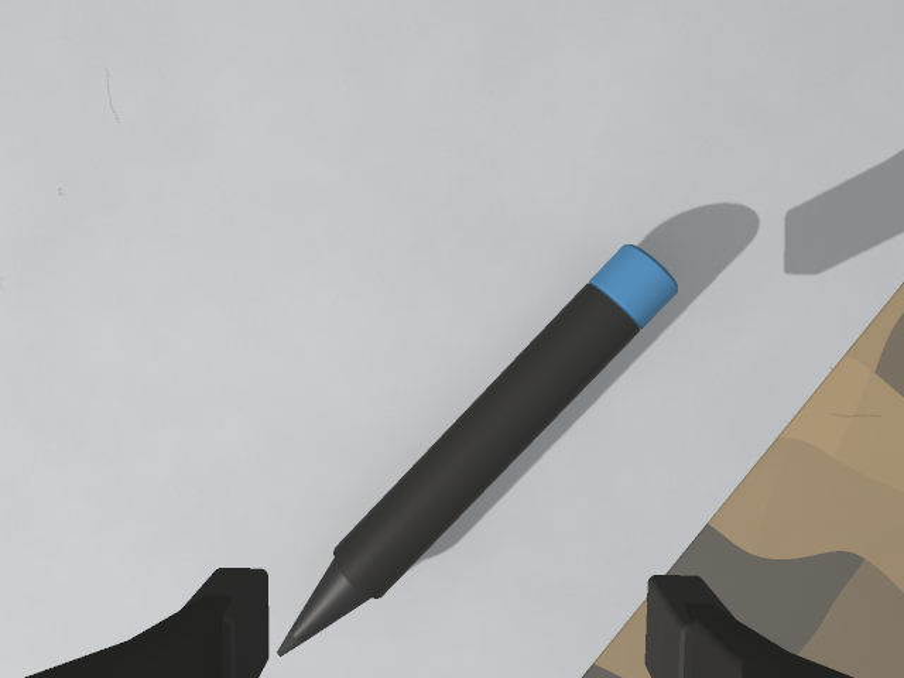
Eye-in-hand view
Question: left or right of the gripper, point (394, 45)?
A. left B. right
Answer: A. left

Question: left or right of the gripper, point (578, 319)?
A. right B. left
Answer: A. right

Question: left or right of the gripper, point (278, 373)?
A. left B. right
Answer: A. left

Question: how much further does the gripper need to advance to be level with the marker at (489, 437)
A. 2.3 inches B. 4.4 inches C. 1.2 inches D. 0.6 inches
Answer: A. 2.3 inches

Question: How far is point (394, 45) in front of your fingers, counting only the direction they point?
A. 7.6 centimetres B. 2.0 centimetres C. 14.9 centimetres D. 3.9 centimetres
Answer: A. 7.6 centimetres

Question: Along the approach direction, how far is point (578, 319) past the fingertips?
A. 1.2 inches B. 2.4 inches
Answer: B. 2.4 inches

